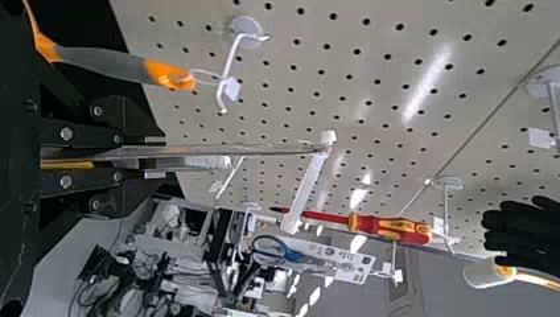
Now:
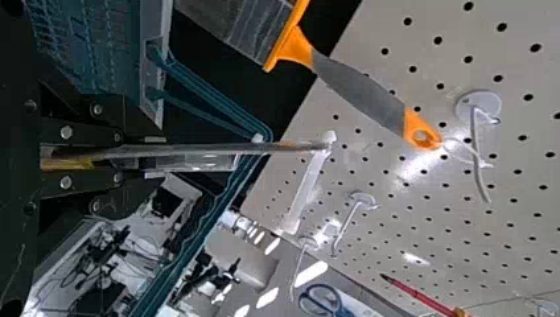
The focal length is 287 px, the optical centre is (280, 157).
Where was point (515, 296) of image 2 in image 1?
[425, 184]
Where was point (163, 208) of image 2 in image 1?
[196, 226]
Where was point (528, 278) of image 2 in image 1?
[416, 162]
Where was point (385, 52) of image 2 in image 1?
[157, 19]
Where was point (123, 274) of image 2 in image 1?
[185, 296]
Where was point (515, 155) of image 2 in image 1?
[306, 59]
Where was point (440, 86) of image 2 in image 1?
[208, 27]
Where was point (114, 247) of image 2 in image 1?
[160, 274]
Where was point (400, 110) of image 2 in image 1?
[142, 65]
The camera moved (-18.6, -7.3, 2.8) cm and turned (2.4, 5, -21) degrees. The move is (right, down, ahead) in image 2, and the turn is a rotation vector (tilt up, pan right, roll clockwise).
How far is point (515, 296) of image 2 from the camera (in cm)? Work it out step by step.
In image 1: (425, 184)
Lens distortion: small
Corrected for the turn = (425, 184) rotated by (-2.4, -5, 21) degrees = (376, 239)
Shift in x = 376 - 515 = -139 px
Pixels from centre = 376 - 280 = 96 px
Depth = (focal length * move right - pixels from centre * move ahead) / shift = (287 * (-18.6) - 96 * 2.8) / (-139) = (-5338.2 - 268.8) / (-139) = -5607 / (-139) = 40.3 cm
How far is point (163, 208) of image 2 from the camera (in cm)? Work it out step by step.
In image 1: (196, 226)
Lens distortion: small
Corrected for the turn = (196, 226) rotated by (-2.4, -5, 21) degrees = (145, 200)
Shift in x = 145 - 163 = -18 px
Pixels from centre = 145 - 280 = -135 px
Depth = (focal length * move right - pixels from centre * move ahead) / shift = (287 * (-18.6) - (-135) * 2.8) / (-18) = (-5338.2 - (-378)) / (-18) = -4960.2 / (-18) = 275.6 cm
